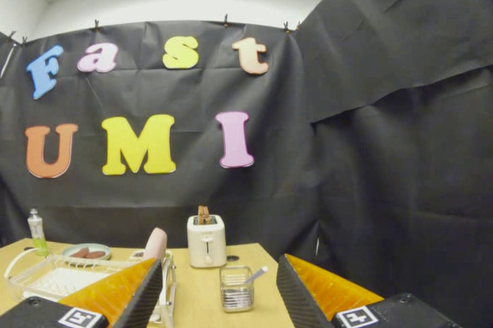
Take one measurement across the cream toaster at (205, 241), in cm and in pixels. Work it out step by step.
Actual size: about 11.8 cm
Edges: (188, 242), (225, 240)
Size in the image = sqrt((225 - 188)^2 + (242 - 240)^2) = 37 px
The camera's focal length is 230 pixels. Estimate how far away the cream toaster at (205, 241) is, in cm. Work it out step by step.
Distance = focal length * actual size / size in the image = 230 * 11.8 / 37 = 73.4 cm
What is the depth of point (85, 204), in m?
0.945
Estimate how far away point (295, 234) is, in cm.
108.0
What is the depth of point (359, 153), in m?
0.801
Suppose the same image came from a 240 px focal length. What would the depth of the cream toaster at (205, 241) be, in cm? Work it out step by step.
Distance = focal length * actual size / size in the image = 240 * 11.8 / 37 = 76.5 cm
